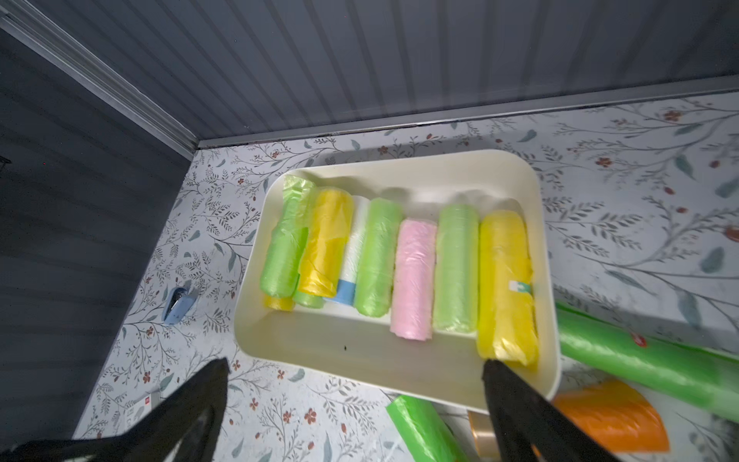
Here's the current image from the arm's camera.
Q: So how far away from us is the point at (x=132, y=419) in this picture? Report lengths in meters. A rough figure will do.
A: About 0.43 meters
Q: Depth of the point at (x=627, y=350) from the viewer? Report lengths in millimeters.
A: About 236 millimeters
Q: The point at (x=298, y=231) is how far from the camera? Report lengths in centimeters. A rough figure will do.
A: About 35 centimeters
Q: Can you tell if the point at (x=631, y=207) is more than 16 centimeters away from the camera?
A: Yes
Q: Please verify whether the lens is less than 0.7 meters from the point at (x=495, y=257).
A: Yes
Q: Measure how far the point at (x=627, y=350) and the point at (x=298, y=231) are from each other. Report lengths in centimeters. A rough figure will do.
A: About 36 centimeters
